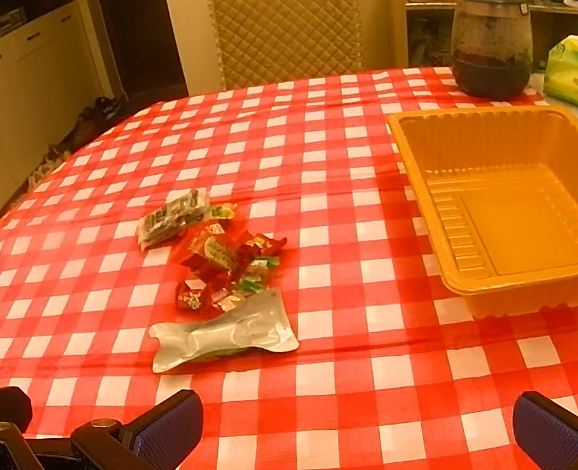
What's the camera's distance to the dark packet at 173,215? 0.486 m
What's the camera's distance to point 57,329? 0.426 m
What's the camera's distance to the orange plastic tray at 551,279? 0.279 m
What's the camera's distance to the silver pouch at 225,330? 0.357 m
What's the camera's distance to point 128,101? 3.265 m
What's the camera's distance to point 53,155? 2.561 m
